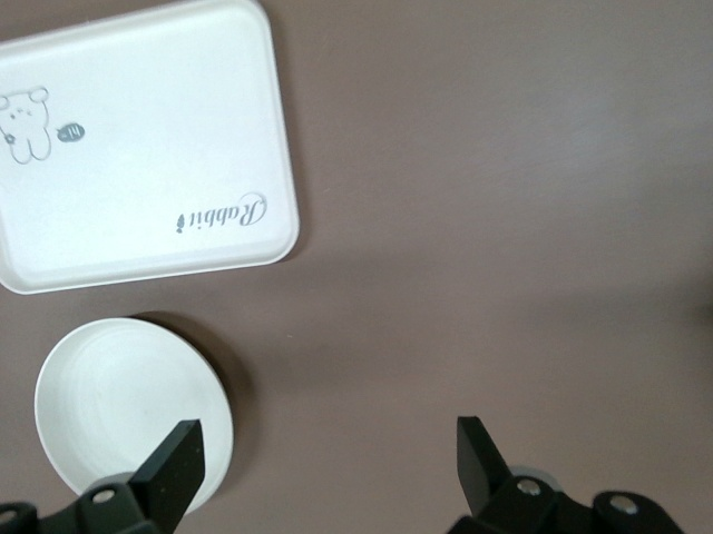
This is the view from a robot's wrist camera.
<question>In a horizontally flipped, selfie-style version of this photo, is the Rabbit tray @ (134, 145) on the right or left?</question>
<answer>Right.</answer>
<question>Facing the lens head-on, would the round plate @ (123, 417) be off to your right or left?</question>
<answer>Right.</answer>
